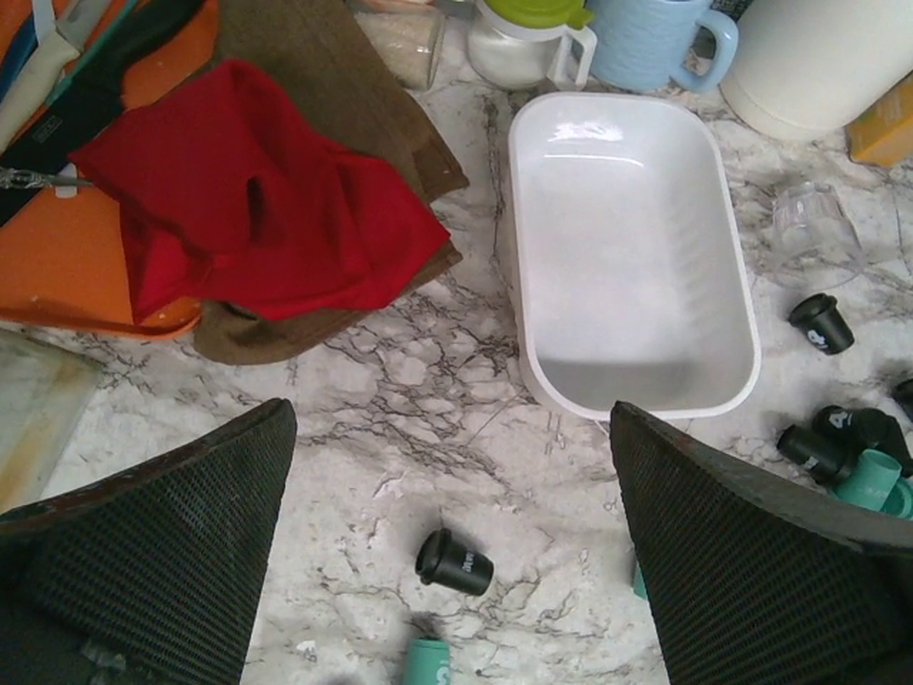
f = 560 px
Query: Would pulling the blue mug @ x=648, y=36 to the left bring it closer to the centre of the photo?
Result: yes
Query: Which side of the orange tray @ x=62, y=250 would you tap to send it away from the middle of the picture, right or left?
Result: right
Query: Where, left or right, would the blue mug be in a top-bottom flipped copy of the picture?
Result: right
